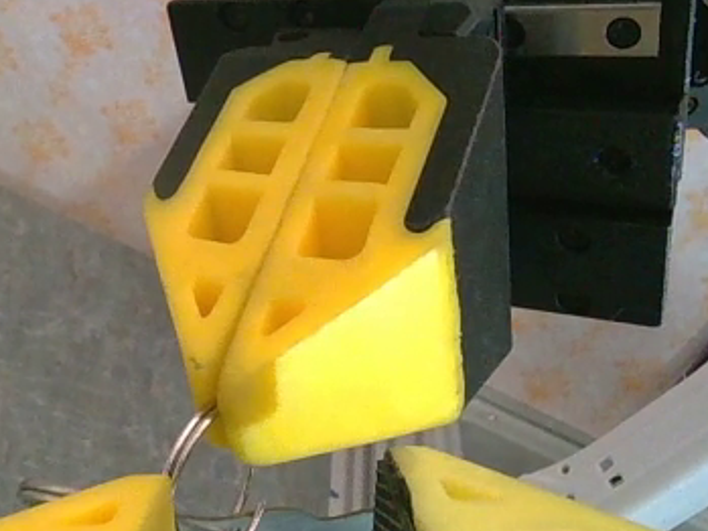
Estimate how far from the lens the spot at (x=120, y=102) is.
70.3 centimetres from the camera.
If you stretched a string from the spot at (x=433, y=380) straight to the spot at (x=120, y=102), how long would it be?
It comes to 64.8 centimetres.
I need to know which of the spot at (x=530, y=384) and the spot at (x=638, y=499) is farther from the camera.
The spot at (x=530, y=384) sits farther back.
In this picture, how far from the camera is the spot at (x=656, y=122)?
14.9 centimetres or so.
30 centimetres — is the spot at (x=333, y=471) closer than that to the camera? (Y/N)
N
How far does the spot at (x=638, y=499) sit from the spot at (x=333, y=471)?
27.0 centimetres
